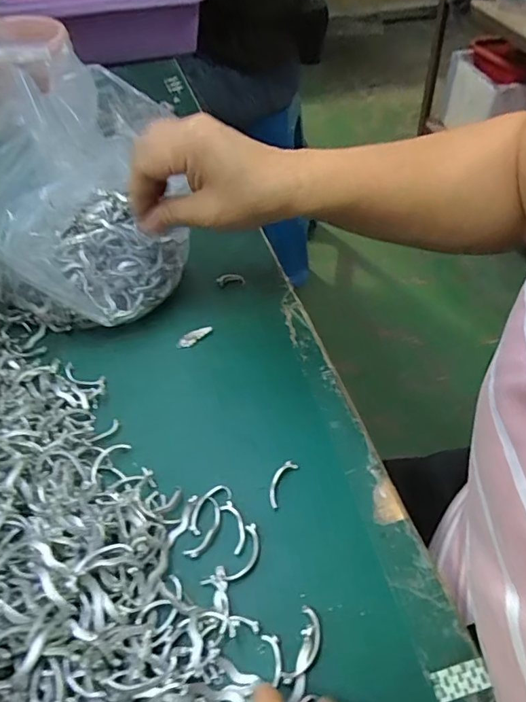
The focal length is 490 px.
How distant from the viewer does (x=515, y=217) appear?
0.335 meters

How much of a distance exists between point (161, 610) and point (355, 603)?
102 mm

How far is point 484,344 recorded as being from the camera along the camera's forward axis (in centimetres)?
123.5

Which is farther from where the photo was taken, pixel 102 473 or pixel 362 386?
pixel 362 386

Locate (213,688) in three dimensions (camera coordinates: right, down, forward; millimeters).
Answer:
(-24, 162, 229)

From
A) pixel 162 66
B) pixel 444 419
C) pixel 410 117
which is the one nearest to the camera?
pixel 162 66

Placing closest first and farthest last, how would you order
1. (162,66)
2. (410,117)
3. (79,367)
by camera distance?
1. (79,367)
2. (162,66)
3. (410,117)

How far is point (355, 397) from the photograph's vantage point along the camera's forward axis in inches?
47.39

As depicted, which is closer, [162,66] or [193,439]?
[193,439]

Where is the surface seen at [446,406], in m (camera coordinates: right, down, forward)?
(0.445, 0.134, 1.167)

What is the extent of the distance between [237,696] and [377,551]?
10.2 cm

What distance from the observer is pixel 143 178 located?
0.332 metres

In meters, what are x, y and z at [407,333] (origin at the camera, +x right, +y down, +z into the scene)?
(0.395, -0.047, 1.325)

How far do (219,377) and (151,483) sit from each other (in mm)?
93

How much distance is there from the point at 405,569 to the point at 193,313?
0.248m

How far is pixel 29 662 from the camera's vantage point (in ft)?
0.733

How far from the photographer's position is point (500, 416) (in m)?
0.210

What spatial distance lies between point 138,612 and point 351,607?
0.111 metres

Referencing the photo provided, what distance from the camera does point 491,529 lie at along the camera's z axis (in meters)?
0.215

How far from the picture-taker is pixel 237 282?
43.0 centimetres

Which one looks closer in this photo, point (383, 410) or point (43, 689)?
point (43, 689)

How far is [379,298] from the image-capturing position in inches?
53.58

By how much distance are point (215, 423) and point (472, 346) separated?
1.068 meters
